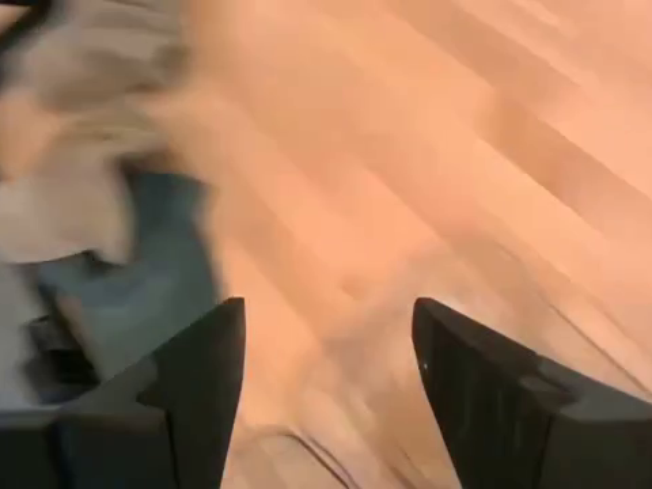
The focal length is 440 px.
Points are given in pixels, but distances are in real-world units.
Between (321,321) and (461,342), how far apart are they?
31.9cm

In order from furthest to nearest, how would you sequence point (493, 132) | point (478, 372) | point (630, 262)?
point (493, 132) > point (630, 262) > point (478, 372)

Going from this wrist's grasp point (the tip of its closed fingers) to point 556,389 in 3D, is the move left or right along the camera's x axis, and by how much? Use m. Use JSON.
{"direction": "right", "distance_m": 0.029}

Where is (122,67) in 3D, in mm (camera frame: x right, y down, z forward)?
(-241, -211, 507)

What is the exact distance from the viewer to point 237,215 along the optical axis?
444mm

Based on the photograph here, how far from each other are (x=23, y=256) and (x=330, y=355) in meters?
0.328

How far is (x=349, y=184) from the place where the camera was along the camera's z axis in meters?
0.425

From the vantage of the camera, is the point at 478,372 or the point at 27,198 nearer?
the point at 478,372

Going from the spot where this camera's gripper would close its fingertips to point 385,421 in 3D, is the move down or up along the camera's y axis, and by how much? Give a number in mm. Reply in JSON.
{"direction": "down", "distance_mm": 125}

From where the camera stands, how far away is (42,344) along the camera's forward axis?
40.1 cm

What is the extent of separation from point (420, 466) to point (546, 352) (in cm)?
13.1

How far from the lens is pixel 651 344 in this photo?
33.6 centimetres

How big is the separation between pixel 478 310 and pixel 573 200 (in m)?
0.121

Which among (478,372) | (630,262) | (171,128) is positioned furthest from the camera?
(171,128)

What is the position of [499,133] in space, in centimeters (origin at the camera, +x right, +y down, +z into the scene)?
(15.5, -10.0, 40.7)

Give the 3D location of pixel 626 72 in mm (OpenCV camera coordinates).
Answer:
(260, -149, 397)

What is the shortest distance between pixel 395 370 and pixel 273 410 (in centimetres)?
11.2

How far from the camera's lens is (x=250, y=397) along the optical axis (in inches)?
15.34

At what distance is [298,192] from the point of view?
43.5 cm

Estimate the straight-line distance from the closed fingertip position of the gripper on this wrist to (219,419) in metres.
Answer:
0.040

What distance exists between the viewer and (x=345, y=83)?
1.506 feet

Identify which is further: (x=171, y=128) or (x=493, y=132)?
(x=171, y=128)

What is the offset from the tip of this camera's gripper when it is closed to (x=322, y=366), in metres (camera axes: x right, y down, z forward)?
(-0.007, 0.087, 0.274)

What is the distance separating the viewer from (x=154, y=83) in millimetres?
521

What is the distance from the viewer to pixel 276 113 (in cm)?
46.7

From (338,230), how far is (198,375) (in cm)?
34.9

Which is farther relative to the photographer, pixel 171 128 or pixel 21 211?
pixel 171 128
